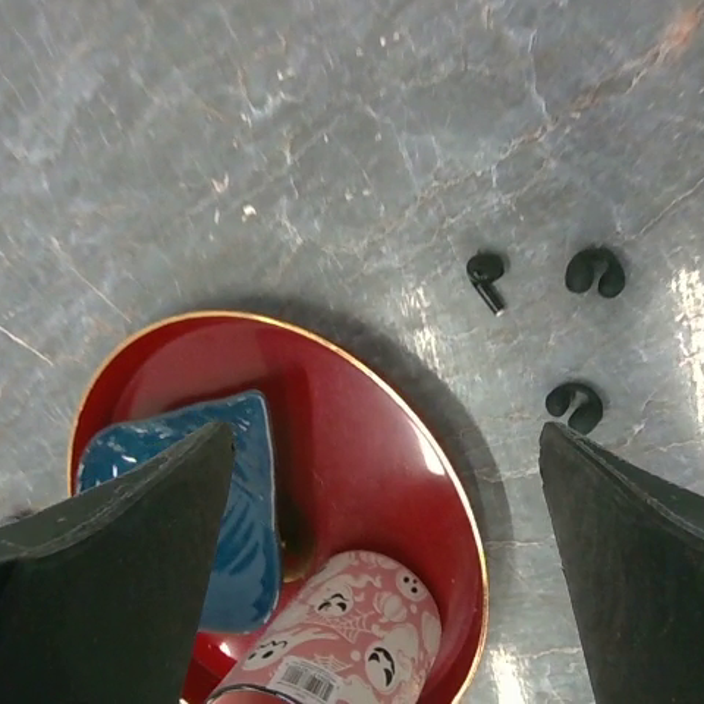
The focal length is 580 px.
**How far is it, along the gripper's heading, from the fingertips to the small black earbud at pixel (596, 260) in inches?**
roughly 4.9 in

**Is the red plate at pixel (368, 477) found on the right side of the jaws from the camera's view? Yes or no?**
no

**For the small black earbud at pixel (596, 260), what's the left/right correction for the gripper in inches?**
3.8 in to the right

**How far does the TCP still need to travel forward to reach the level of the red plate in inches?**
roughly 3.3 in

